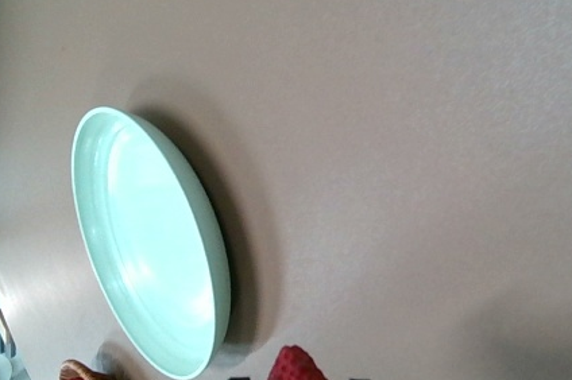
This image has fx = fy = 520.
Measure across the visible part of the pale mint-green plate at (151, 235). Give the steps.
True size ≈ 18.6 cm
Edge pixels: (106, 107), (200, 373)
Size in pixels = √((200 − 106)² + (373 − 107)²) = 282 px
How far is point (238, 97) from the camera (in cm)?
28.4
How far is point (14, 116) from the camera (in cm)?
59.2
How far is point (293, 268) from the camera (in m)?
0.288
